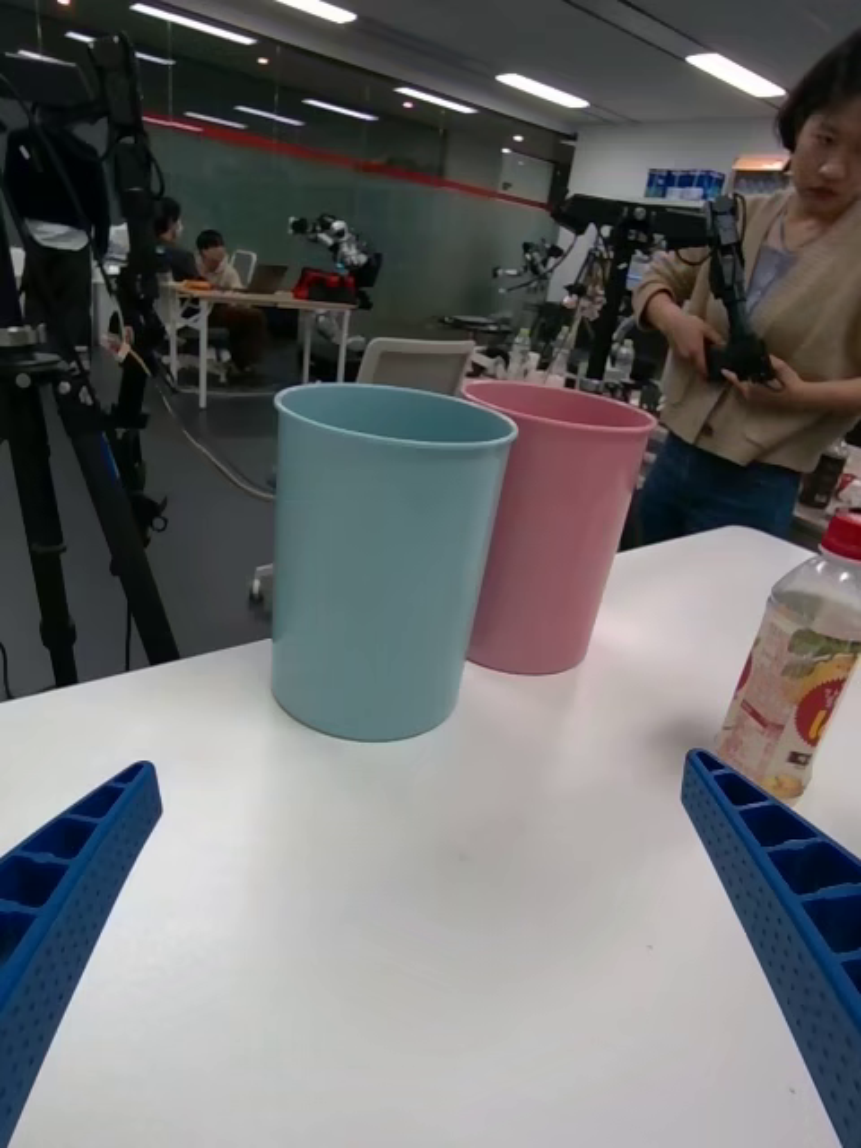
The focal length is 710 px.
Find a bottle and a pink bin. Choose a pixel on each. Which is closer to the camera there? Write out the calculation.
Bottle: pixel (808, 639), depth ≈ 40.1 cm
Pink bin: pixel (569, 485), depth ≈ 48.7 cm
Compare the depths: 40.1 < 48.7
Closer: bottle
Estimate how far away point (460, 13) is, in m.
4.321
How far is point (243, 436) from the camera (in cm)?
401.5
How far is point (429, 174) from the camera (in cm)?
537.4
